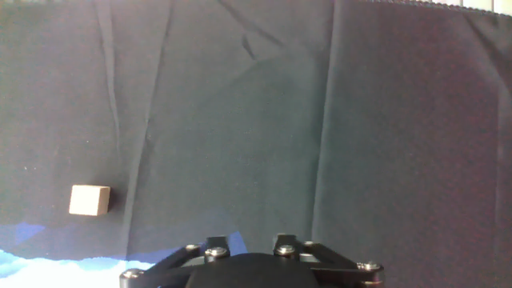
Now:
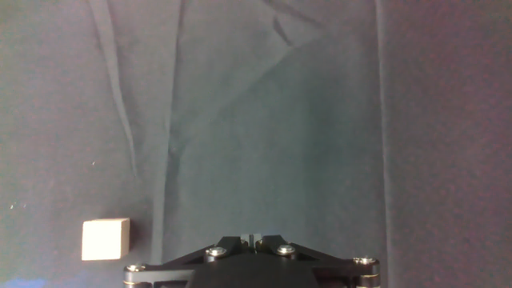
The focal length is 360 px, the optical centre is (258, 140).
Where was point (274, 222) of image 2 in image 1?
[223, 203]
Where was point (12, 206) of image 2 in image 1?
[25, 168]
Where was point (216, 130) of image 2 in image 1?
[185, 125]
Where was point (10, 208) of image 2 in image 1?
[24, 169]
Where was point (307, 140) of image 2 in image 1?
[259, 140]
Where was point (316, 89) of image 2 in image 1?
[272, 98]
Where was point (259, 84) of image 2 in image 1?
[225, 90]
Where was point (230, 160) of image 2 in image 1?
[194, 150]
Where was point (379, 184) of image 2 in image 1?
[314, 182]
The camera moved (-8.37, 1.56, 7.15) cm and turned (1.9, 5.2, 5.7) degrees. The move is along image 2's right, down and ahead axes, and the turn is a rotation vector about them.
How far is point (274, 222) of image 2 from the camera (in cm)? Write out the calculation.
Same point in image 1: (223, 203)
Lens distortion: small
Corrected for the turn = (223, 203) rotated by (-1.9, -5.2, -5.7) degrees = (197, 221)
Parallax in x = 197 - 274 = -77 px
Pixels from centre = 197 - 258 = -61 px
Depth = (focal length * move right - pixels from centre * move ahead) / parallax = (360 * (-8.37) - (-61) * 7.15) / (-77) = (-3013.2 - (-436.15)) / (-77) = -2577.05 / (-77) = 33.5 cm
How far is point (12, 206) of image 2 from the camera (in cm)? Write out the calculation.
Same point in image 1: (25, 168)
Lens distortion: small
Corrected for the turn = (25, 168) rotated by (-1.9, -5.2, -5.7) degrees = (-21, 209)
Parallax in x = -21 - 12 = -33 px
Pixels from centre = -21 - 258 = -279 px
Depth = (focal length * move right - pixels from centre * move ahead) / parallax = (360 * (-8.37) - (-279) * 7.15) / (-33) = (-3013.2 - (-1994.85)) / (-33) = -1018.35 / (-33) = 30.9 cm
